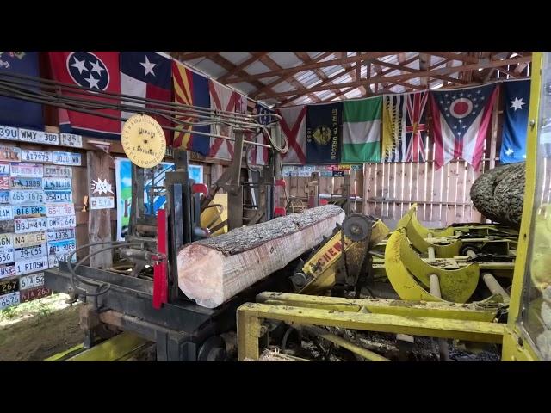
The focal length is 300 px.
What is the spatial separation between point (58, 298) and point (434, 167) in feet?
33.4

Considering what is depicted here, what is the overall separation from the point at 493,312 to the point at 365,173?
9391 mm

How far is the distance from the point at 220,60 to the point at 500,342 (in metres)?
8.34

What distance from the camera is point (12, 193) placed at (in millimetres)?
4207

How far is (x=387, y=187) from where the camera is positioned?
1029cm

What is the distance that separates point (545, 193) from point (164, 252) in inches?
76.2

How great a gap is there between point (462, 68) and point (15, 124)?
32.2 ft

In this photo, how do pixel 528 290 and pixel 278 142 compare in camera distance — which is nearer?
pixel 528 290

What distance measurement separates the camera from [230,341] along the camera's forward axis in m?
2.12

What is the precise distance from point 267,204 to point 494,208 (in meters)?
2.87

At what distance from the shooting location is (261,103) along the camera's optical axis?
32.9ft

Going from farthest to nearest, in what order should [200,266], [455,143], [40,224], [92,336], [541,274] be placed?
[455,143] > [40,224] > [92,336] > [200,266] > [541,274]

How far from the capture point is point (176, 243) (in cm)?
203

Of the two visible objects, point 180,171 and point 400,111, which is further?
point 400,111

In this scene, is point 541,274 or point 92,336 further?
point 92,336

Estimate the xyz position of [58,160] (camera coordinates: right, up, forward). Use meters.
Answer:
(-3.50, 0.74, 4.77)

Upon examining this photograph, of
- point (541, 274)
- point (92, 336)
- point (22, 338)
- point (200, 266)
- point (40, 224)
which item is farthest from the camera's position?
point (40, 224)

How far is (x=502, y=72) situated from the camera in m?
9.10

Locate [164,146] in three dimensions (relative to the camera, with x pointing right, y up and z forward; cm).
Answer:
(-87, 46, 230)

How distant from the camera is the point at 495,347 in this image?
230cm

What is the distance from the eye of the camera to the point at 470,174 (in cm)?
920

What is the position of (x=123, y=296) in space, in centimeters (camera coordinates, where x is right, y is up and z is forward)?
(-110, -65, 215)

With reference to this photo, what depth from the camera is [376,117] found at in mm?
9609
